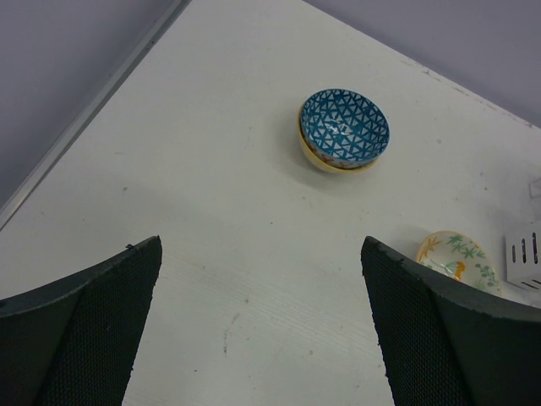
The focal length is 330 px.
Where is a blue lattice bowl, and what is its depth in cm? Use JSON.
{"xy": [344, 127], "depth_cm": 47.1}
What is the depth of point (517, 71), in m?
0.582
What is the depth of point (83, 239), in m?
0.353
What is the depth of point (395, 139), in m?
0.528
